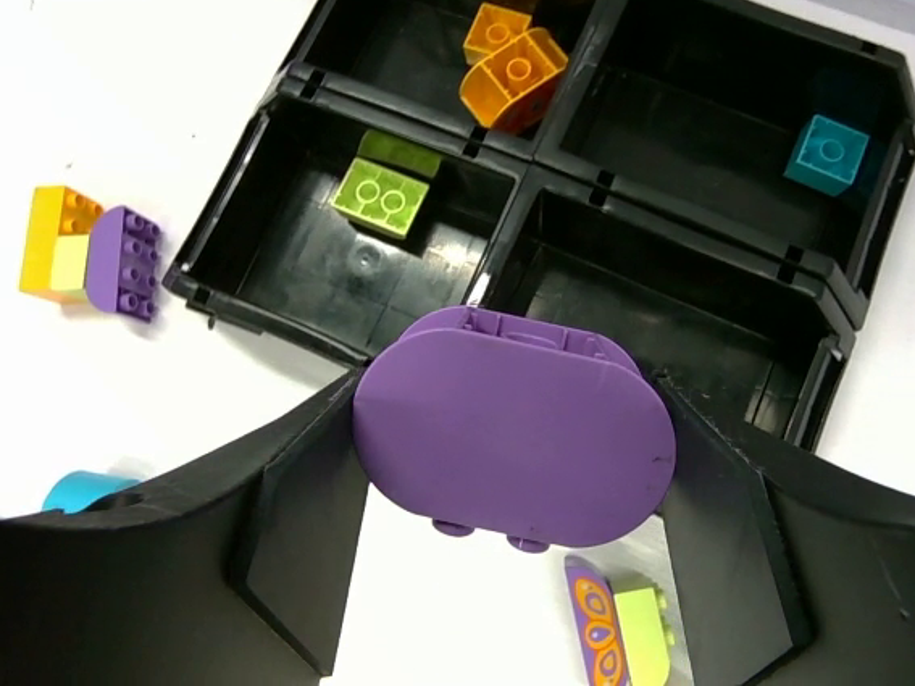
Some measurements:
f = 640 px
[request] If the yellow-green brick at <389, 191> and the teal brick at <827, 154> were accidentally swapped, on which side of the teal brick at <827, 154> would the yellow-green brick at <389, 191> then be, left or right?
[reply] right
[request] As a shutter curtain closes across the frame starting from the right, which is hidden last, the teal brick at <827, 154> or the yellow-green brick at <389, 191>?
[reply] the yellow-green brick
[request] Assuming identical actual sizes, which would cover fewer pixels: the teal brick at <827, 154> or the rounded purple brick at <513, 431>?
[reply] the teal brick
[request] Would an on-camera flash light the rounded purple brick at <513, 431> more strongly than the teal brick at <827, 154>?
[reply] yes
